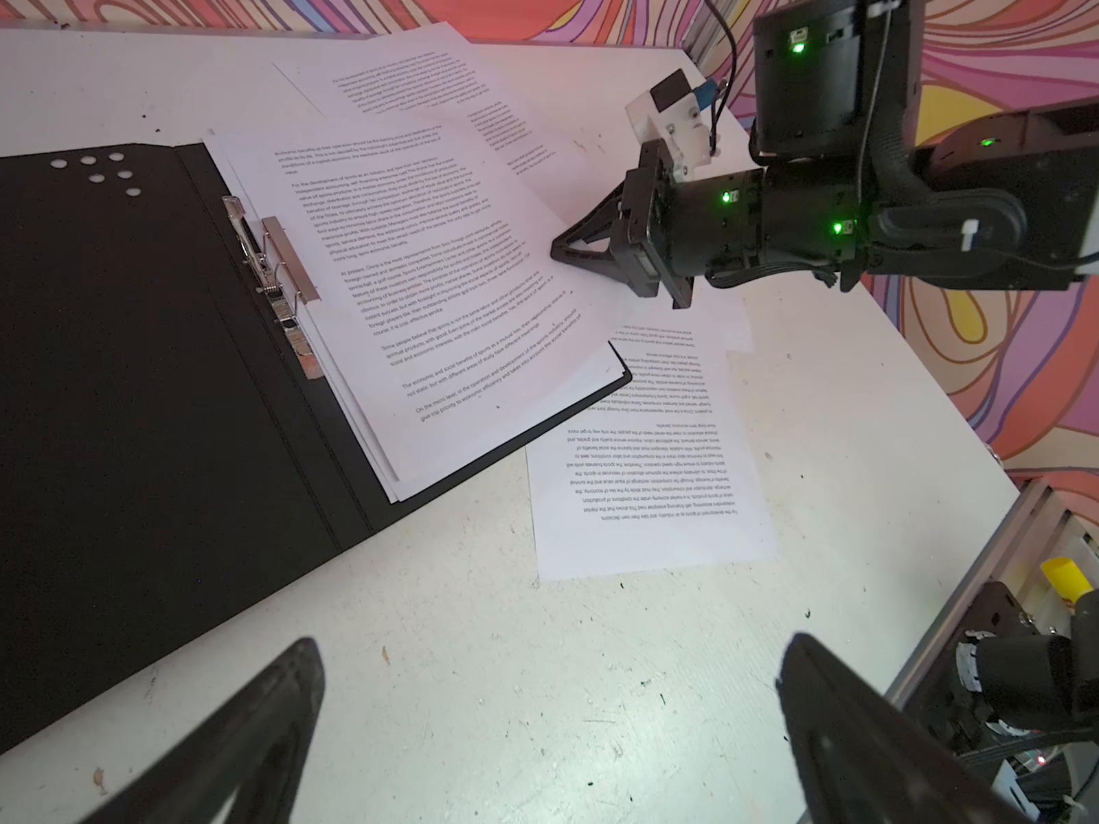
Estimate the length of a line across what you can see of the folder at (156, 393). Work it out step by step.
Physical size ≈ 30.6 cm
Endpoints: (17, 156), (272, 592)
Size in pixels = √((272 - 17)² + (592 - 156)²) = 505 px
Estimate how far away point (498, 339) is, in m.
0.36
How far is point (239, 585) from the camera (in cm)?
24.2
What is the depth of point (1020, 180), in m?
0.20
